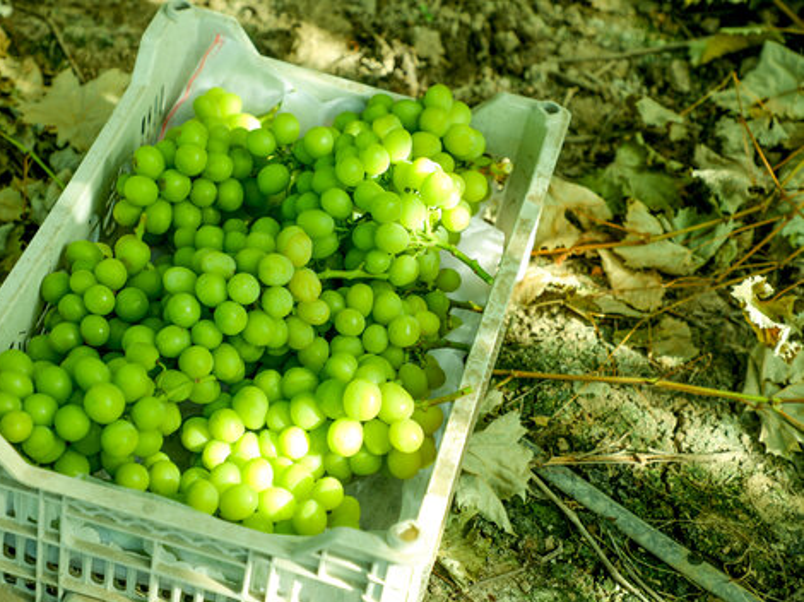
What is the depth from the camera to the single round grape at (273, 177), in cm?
61.2
